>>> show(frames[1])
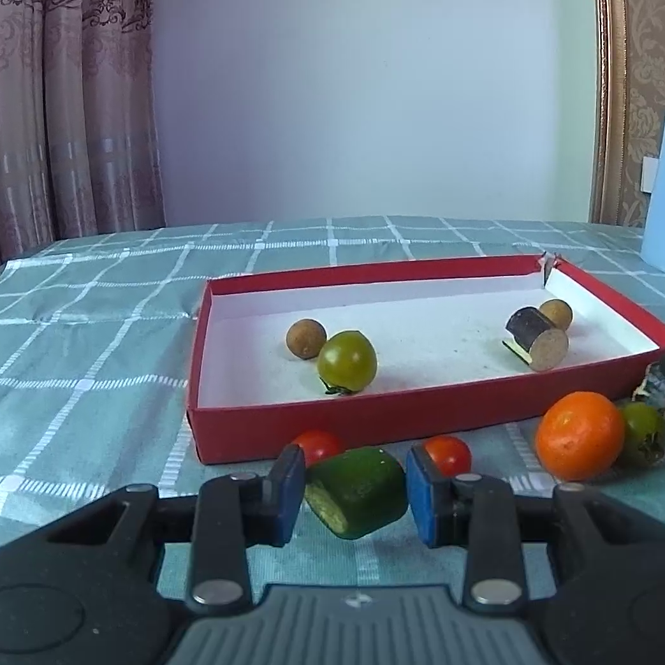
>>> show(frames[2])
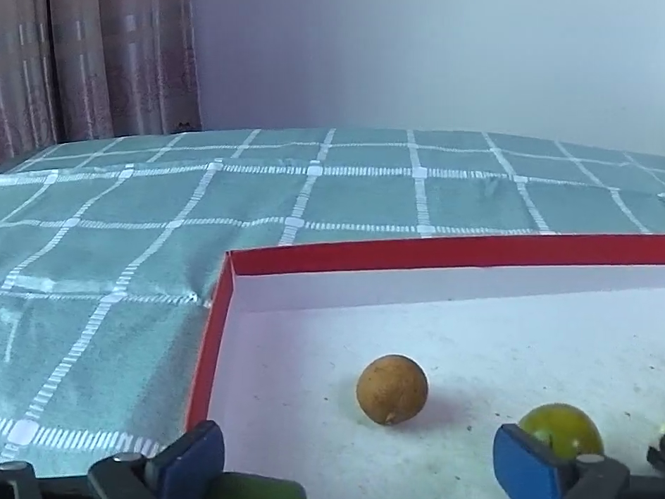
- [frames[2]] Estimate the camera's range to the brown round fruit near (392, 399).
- I'd estimate 191 mm.
